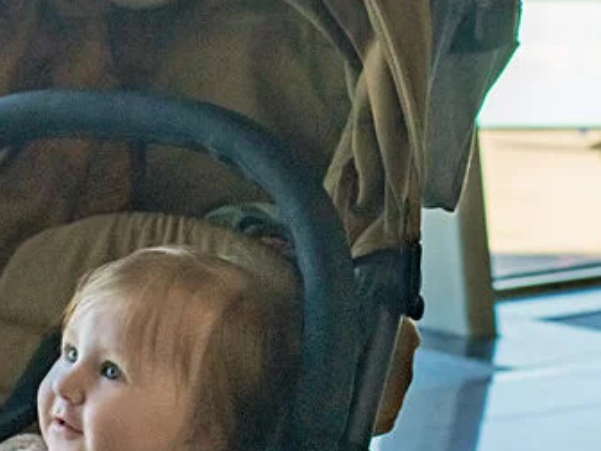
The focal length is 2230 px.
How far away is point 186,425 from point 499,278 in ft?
13.5

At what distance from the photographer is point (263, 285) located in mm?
2001

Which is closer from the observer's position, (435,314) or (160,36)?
(160,36)

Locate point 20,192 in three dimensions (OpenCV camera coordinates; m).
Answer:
(-0.28, -0.03, 2.22)

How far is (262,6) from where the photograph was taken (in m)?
2.21

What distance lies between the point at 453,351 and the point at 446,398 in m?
0.55

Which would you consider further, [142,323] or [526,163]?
[526,163]

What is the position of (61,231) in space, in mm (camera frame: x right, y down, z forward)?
(-235, 6, 2214)

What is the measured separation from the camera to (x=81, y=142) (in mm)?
2247

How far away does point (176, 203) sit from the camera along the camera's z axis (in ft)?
7.37

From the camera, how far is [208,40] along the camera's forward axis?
2.21 meters

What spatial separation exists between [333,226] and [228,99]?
34cm

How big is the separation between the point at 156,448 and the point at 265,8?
0.49 metres

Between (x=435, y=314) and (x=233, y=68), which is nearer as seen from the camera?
(x=233, y=68)

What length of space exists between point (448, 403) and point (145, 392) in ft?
8.69

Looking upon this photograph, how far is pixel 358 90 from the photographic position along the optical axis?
6.58 feet

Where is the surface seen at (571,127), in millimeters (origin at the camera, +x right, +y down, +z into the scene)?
(827, -297, 6783)

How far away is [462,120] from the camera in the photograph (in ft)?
7.25

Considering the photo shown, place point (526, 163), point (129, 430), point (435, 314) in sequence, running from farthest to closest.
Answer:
point (526, 163), point (435, 314), point (129, 430)

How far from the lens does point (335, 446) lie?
1821 mm

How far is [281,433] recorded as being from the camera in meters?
1.86

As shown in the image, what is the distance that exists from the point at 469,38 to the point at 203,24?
0.87 feet

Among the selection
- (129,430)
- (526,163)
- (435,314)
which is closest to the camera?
(129,430)
